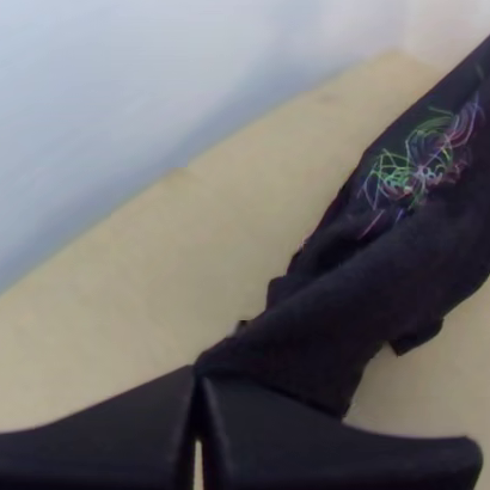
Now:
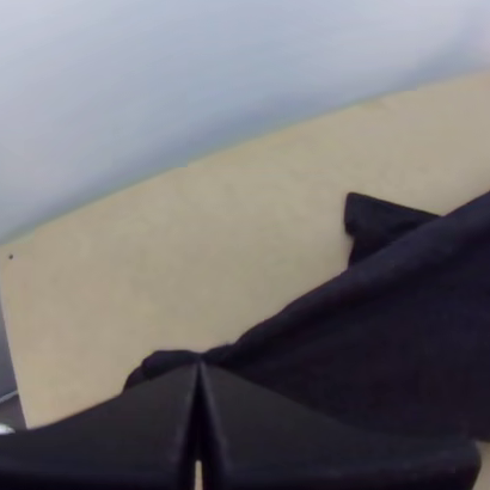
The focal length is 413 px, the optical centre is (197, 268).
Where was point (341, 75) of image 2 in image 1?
[135, 155]
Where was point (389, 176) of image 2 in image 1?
[189, 270]
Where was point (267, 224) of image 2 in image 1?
[58, 366]
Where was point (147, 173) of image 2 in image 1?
out of view
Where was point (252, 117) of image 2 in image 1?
[44, 235]
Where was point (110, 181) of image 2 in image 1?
out of view
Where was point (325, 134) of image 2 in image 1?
[120, 234]
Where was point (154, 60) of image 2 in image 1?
out of view
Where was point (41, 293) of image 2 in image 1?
out of view
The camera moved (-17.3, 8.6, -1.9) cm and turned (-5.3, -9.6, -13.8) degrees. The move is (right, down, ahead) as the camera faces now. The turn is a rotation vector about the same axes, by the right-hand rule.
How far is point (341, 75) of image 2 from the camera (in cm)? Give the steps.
Same point in image 1: (135, 155)
Lens distortion: too large to triangulate
Depth by eye ≈ 56.8 cm
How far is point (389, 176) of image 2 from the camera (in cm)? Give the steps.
Same point in image 1: (189, 270)
Lens distortion: too large to triangulate
Depth by eye ≈ 48.3 cm
